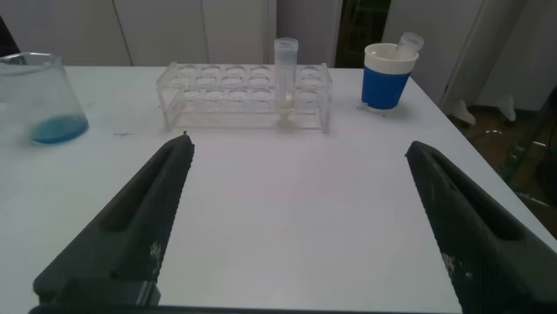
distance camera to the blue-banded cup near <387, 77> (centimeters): 41.3
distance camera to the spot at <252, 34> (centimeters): 108.0
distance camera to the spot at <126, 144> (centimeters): 39.0
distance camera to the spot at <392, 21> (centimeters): 142.3
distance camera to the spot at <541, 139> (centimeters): 156.3
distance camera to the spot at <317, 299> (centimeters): 22.9
